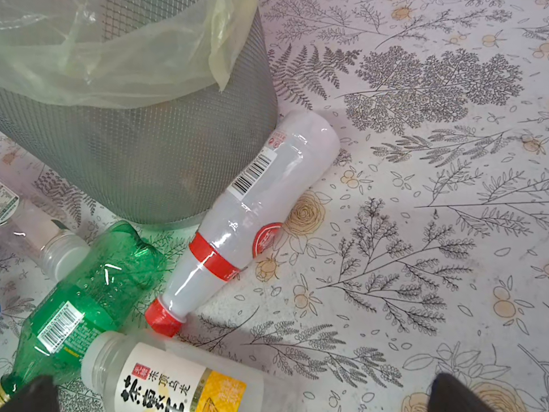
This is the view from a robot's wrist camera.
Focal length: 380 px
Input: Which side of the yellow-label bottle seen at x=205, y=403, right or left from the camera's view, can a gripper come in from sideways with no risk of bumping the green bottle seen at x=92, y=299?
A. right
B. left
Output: A.
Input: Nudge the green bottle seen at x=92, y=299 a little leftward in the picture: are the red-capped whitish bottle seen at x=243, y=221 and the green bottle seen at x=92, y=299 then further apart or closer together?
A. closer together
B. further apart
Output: B.
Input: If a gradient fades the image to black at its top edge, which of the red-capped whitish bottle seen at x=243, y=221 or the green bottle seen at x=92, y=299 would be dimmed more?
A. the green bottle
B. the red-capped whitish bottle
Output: B.
